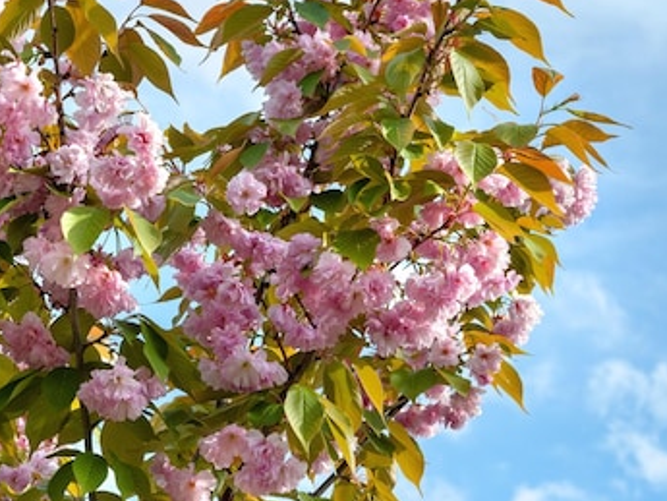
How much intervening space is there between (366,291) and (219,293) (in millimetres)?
258

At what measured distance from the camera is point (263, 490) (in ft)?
7.63

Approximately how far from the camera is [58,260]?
2220 millimetres

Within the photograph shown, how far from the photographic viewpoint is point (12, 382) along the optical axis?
7.99 feet

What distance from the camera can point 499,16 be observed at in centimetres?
238

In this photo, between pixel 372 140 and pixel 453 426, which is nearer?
pixel 372 140

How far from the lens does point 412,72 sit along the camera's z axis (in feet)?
7.55

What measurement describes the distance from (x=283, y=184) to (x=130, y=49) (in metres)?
0.40

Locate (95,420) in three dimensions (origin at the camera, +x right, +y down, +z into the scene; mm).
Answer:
(-435, 311, 2491)

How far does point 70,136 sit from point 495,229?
779mm

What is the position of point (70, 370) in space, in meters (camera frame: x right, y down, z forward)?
(-0.46, 0.21, 2.37)

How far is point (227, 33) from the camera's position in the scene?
261 centimetres

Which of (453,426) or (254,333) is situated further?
(453,426)

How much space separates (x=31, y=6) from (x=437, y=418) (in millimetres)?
1218

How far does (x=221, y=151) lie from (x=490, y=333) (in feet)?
2.25

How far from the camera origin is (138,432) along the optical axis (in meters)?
2.43

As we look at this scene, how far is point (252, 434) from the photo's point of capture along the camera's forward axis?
2.31 metres

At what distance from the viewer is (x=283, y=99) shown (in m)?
2.58

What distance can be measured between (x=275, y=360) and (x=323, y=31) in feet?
2.14

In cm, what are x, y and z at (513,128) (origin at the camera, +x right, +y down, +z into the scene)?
(31, -21, 235)
